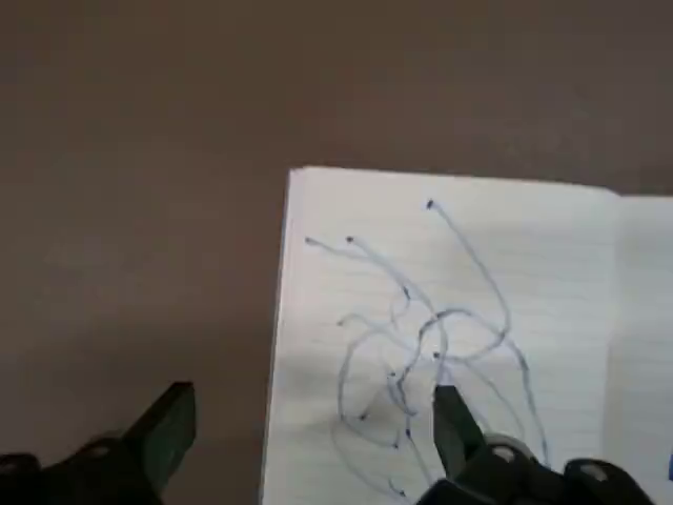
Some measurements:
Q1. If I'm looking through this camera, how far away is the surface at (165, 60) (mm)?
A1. Somewhere near 198 mm.

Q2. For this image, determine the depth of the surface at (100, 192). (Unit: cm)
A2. Its depth is about 20.0 cm.

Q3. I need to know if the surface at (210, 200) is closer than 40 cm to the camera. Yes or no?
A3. Yes

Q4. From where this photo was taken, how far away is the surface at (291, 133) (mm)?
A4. Roughly 190 mm.

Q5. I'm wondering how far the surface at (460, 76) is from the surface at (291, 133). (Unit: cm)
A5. Around 8.1 cm.

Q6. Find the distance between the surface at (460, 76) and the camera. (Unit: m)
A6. I'd say 0.184 m.

